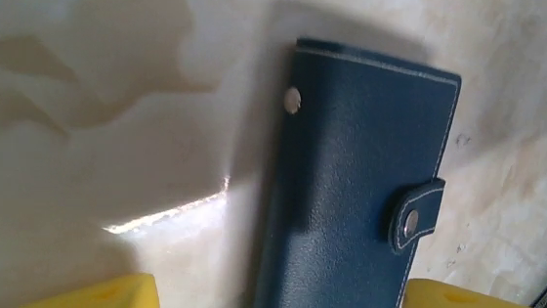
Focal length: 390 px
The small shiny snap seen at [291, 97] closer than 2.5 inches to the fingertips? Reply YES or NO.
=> YES
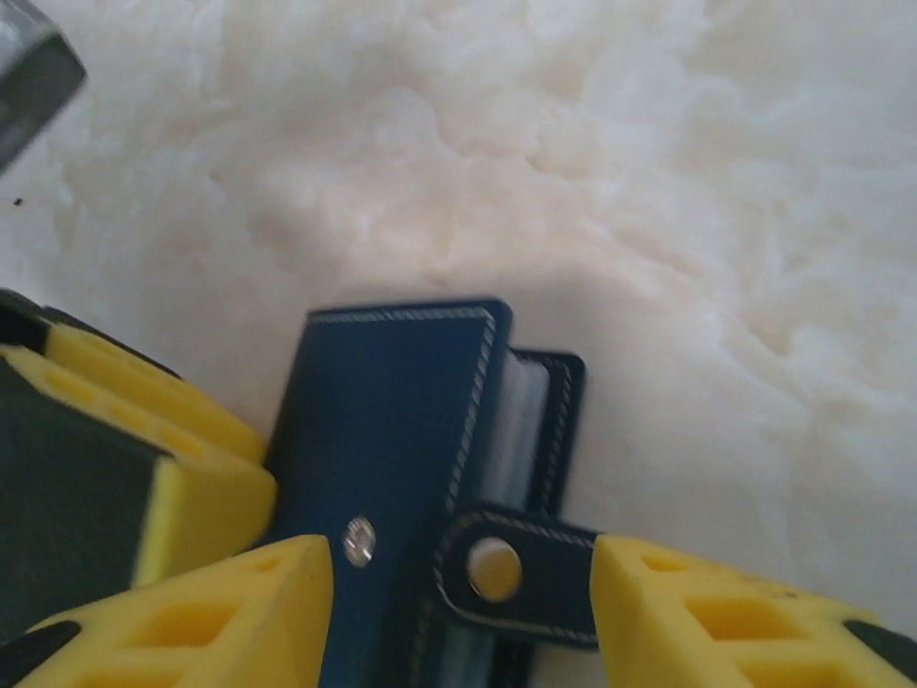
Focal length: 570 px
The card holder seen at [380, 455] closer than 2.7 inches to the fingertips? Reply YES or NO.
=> YES
